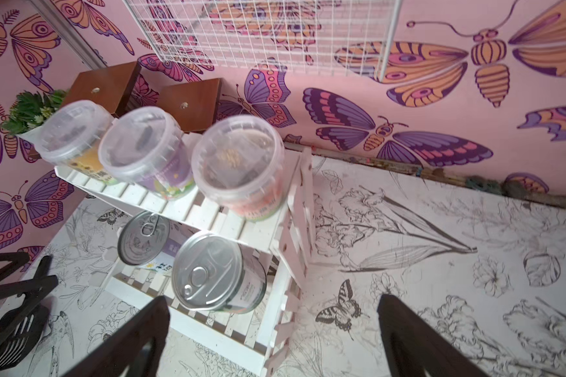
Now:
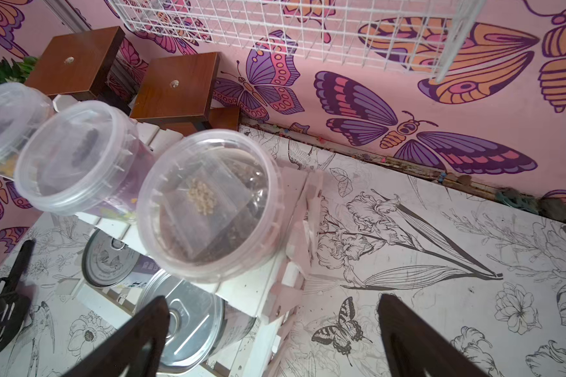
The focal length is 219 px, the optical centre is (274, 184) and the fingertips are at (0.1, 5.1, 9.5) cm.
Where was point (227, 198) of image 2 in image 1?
[248, 156]
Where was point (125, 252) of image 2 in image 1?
[154, 237]
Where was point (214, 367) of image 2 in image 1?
[232, 335]
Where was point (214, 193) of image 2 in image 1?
[239, 154]
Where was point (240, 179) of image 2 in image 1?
[256, 144]
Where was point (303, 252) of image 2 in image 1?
[301, 224]
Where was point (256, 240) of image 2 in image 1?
[268, 174]
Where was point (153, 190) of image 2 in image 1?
[198, 156]
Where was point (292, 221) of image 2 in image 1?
[292, 182]
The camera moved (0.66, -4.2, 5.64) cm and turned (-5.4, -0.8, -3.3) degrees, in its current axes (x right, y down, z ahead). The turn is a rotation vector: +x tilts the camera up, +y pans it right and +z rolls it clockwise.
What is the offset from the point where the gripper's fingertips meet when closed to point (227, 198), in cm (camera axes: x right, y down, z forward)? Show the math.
In image 1: (248, 156)
Lens distortion: small
With the camera's turn undone = (248, 156) rotated by (5.4, 0.8, 3.3) degrees = (253, 133)
Shift in y = 133 - 198 = -65 px
Pixels from centre = 133 - 184 = -51 px
Depth = (focal length * move down - pixels from centre * move ahead) / shift = (219 * (-4.2) - (-51) * 5.64) / (-65) = (-919.8 - (-287.64)) / (-65) = -632.16 / (-65) = 9.7 cm
Right of the camera = (x - centre x) * depth / focal length = (227 - 274) * 9.7 / 219 = -2.1 cm
Down from the camera = (y - centre y) * depth / focal length = (198 - 184) * 9.7 / 219 = 0.6 cm
From the fingertips = (right, down, depth) - fingertips = (-2.1, 0.6, 9.7) - (0.1, 5.1, 9.5) = (-2.2, -4.5, 0.2) cm
Between the fingers? no
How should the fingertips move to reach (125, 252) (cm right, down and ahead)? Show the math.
In image 1: (154, 237)
Lens distortion: small
With the camera's turn undone = (154, 237) rotated by (5.4, 0.8, 3.3) degrees = (158, 209)
Shift in y = 209 - 252 = -43 px
Pixels from centre = 209 - 184 = 25 px
Depth = (focal length * move down - pixels from centre * move ahead) / shift = (219 * (-4.2) - 25 * 5.64) / (-43) = (-919.8 - 141) / (-43) = -1060.8 / (-43) = 24.7 cm
Right of the camera: about -16.7 cm
Down from the camera: about 7.1 cm
From the fingertips = (right, down, depth) - fingertips = (-16.7, 7.1, 24.7) - (0.1, 5.1, 9.5) = (-16.8, 2.0, 15.2) cm
Between the fingers? no
